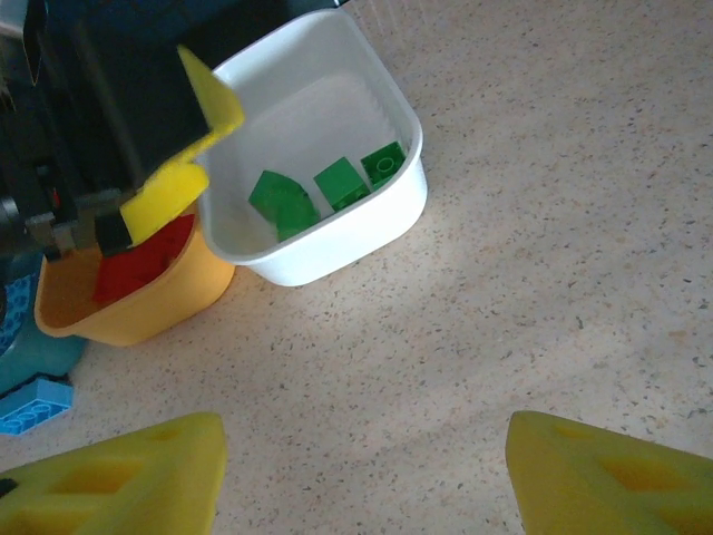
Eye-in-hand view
Q: The blue brick located at [40, 400] sits toward which compass direction, east or west, if this photo was taken with the camera level and looking north?
A: west
Q: With the camera's rightward direction counted as positive, is the sideways correction the gripper needs to line up with the blue brick located at [40, 400] negative or positive?
A: negative
Q: If the yellow tub located at [196, 279] were pushed directly toward the centre of the photo, which way would it move in the image, left or right?
A: right
Q: Should someone behind the camera, looking the same way, grab the yellow tub located at [196, 279] with their right or left hand if they want to reach across their body?
A: right
